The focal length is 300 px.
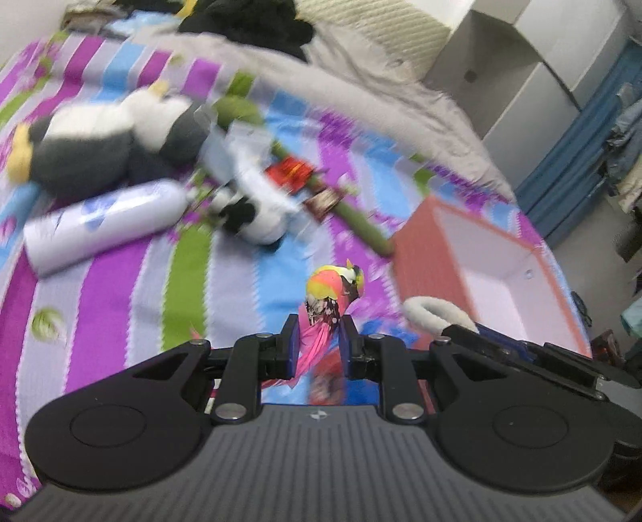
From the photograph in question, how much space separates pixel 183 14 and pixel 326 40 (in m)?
0.872

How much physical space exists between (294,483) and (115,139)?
1.306ft

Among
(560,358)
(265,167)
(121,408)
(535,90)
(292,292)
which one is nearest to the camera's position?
(121,408)

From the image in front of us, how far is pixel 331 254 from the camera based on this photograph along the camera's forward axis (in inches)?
17.37

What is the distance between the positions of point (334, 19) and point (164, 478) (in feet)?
6.612

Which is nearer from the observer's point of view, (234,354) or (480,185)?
(234,354)

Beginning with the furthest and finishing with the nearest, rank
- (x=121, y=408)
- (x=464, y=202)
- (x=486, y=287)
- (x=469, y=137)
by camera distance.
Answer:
(x=469, y=137)
(x=464, y=202)
(x=486, y=287)
(x=121, y=408)

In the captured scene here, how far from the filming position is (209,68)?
1.714ft

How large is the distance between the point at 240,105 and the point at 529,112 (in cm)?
207.3

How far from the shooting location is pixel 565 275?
1.850 m

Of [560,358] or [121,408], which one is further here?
[560,358]

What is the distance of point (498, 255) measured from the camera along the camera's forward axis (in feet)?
1.791

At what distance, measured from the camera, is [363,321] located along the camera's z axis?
0.371m

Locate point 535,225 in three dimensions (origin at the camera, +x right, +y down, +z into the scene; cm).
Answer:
(179.5, -22.3, 203.2)

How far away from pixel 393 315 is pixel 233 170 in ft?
0.942

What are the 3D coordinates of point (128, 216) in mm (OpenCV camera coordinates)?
(-217, -40, 289)

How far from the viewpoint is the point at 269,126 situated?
1.870ft

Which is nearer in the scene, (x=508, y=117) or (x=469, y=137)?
(x=469, y=137)

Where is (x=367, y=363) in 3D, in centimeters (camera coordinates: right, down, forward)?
(1.7, 3.9, 10.0)

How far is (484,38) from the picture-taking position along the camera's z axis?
1.535 meters

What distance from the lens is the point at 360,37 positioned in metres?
0.949

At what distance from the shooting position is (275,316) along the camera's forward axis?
1.093 feet

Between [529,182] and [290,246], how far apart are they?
258.1 centimetres
